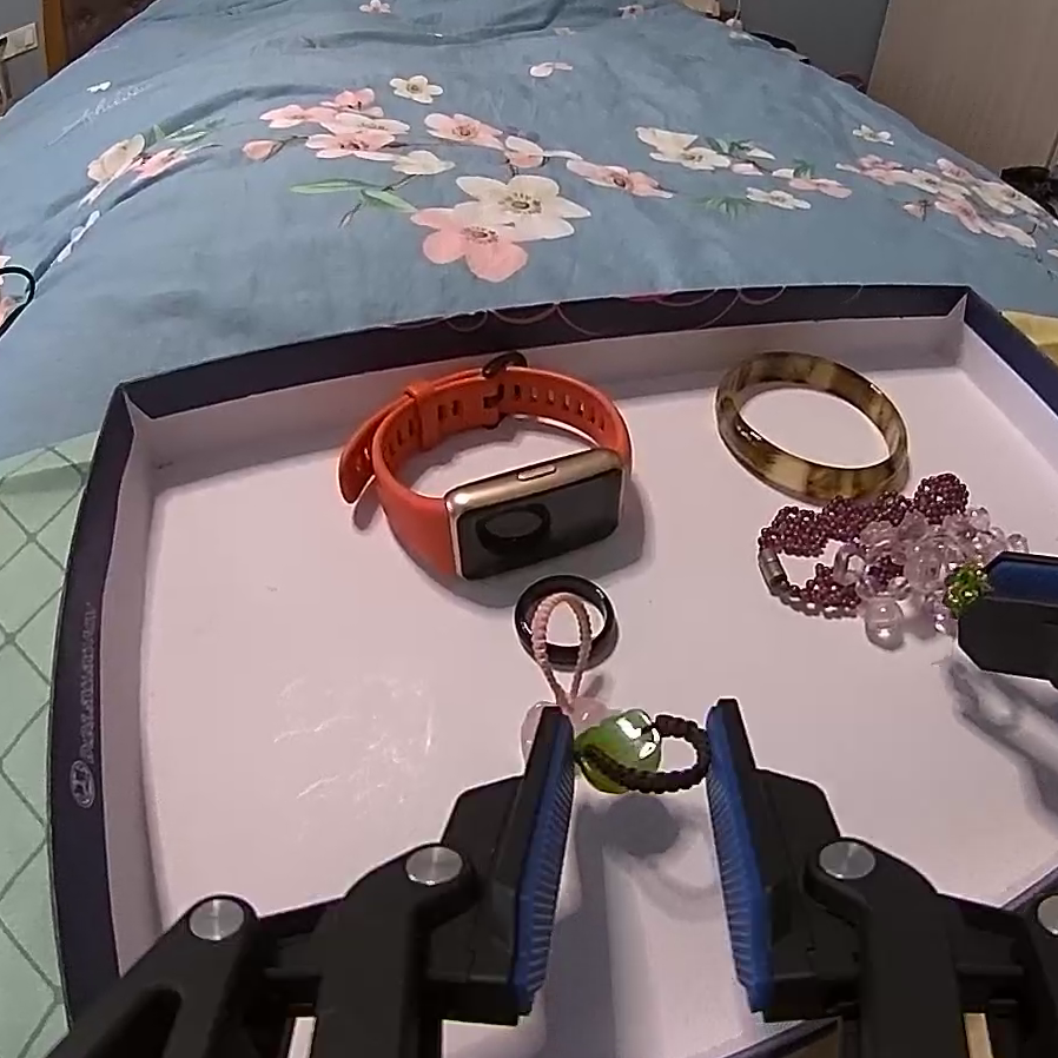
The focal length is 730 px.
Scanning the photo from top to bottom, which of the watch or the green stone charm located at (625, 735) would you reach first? the watch
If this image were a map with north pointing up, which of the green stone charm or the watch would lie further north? the watch
